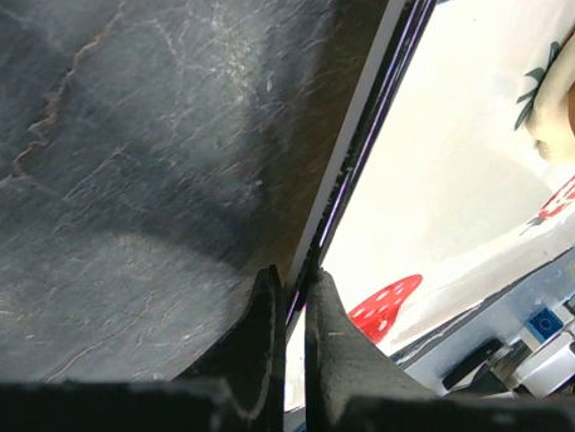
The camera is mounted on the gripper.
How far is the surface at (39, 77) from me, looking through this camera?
Depth: 0.074 metres.
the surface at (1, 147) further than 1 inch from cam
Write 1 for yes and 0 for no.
1
